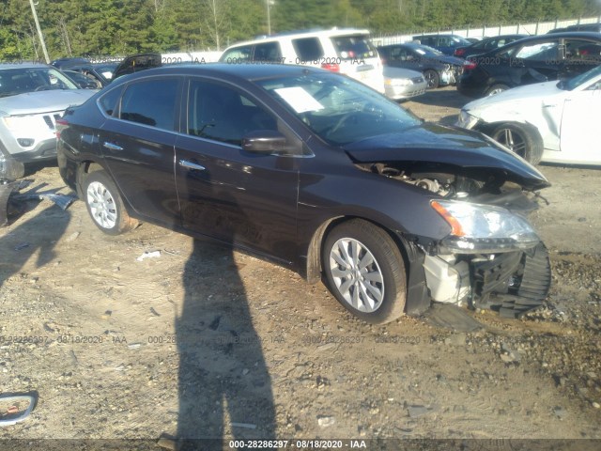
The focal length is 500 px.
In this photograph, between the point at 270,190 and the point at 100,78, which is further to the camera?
the point at 100,78

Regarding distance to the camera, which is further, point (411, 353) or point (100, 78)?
point (100, 78)

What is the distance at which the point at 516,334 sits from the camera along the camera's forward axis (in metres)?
3.31

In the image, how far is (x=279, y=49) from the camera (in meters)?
9.26

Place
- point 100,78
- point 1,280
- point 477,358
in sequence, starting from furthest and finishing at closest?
point 100,78 > point 1,280 > point 477,358

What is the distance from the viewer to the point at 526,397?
2.76 meters

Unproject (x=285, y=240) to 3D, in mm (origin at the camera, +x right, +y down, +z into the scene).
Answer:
(-115, 108, 3693)

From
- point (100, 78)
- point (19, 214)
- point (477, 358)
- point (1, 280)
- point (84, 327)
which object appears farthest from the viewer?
point (100, 78)

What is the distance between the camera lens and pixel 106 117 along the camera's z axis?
193 inches

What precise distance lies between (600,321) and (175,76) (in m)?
3.82

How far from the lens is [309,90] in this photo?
4051 mm

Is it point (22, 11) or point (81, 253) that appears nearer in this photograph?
point (81, 253)

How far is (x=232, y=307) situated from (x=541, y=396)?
2178 mm

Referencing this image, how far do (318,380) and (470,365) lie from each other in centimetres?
93

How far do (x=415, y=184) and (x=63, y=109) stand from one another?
21.4 ft

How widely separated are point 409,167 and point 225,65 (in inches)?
81.9

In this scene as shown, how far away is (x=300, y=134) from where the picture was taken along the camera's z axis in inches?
139

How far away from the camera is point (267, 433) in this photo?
2615 millimetres

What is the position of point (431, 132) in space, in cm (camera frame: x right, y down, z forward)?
(104, -74, 397)

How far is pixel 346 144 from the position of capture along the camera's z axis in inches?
138

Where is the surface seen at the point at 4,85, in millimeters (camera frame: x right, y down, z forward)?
(-4908, -2326, 8258)

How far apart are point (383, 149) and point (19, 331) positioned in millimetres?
2958

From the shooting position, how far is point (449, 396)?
2809mm
